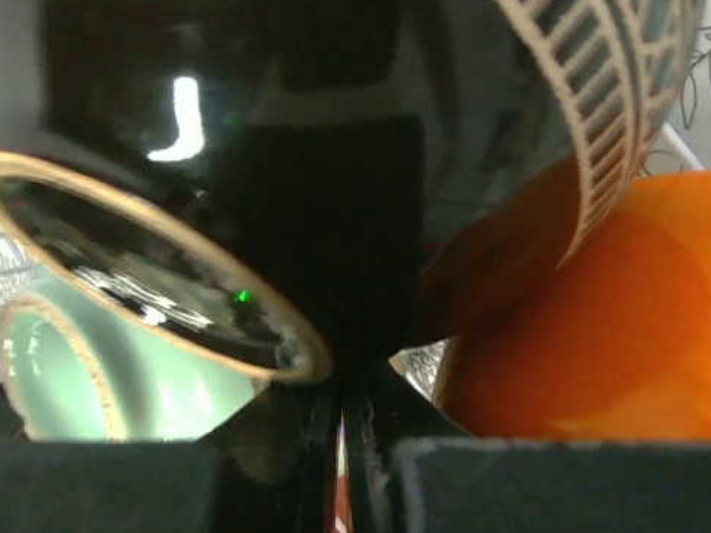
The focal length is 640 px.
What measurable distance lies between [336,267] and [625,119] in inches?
1.47

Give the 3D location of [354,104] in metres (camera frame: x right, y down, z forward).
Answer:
(0.000, -0.015, 0.061)

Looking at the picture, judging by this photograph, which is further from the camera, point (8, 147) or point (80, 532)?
point (8, 147)

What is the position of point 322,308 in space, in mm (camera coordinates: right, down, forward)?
(-4, 5, 77)

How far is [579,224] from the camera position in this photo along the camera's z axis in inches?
3.34

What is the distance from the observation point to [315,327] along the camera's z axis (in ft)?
0.26

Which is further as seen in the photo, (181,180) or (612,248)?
(612,248)

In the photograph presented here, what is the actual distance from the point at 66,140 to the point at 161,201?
12mm

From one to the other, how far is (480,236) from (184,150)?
35mm

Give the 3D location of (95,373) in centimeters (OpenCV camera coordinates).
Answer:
(-5.8, 2.4, 14.3)

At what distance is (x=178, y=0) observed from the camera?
0.185ft

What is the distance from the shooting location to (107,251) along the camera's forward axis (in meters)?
0.08

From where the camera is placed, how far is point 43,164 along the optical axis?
0.221 feet

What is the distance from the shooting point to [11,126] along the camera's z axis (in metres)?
0.07

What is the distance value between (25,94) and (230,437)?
0.05 metres

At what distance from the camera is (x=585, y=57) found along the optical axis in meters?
0.07

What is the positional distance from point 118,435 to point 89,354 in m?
0.02

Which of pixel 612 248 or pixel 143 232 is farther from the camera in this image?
pixel 612 248

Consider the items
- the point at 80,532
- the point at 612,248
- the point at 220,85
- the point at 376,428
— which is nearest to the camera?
the point at 80,532

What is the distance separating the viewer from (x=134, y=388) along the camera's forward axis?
0.15m

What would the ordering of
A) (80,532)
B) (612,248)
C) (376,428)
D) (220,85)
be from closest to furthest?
(80,532) < (220,85) < (376,428) < (612,248)

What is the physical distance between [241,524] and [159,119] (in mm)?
40

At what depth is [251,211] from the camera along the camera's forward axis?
0.07 metres
